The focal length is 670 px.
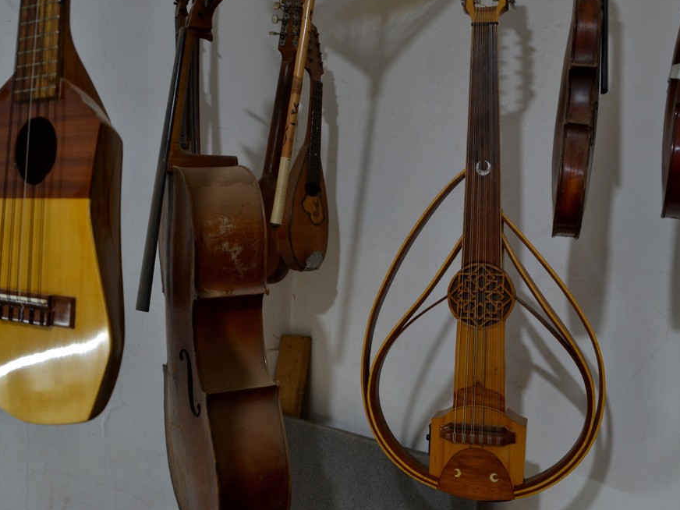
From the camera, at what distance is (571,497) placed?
158 centimetres

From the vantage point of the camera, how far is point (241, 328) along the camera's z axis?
50.1 inches

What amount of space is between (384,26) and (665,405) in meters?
1.30

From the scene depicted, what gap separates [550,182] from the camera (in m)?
1.63

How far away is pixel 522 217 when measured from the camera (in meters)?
1.67

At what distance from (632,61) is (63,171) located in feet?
4.10

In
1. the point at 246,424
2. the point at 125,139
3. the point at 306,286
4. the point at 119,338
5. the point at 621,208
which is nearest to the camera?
the point at 119,338

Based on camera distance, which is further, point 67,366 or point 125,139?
point 125,139

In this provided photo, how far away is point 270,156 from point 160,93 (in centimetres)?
37

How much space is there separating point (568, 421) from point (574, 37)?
0.90m

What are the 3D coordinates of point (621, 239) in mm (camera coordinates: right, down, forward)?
(643, -35, 1513)

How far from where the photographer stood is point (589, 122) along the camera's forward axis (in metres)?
1.15

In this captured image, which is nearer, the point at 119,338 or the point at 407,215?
the point at 119,338

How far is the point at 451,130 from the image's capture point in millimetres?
1818

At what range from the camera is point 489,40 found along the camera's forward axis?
1.33 metres

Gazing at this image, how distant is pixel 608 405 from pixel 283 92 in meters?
1.13

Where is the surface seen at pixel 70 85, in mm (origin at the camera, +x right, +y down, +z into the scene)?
(-358, -225, 882)

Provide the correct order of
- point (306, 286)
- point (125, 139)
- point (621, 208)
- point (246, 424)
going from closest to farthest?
point (246, 424) < point (621, 208) < point (125, 139) < point (306, 286)

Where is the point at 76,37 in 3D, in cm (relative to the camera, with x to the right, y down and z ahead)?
(-68, -56, 171)

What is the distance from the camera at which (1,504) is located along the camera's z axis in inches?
64.3

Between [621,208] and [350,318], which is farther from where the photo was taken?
[350,318]

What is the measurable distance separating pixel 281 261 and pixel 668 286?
3.14ft

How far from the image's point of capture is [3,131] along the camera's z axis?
3.10 ft
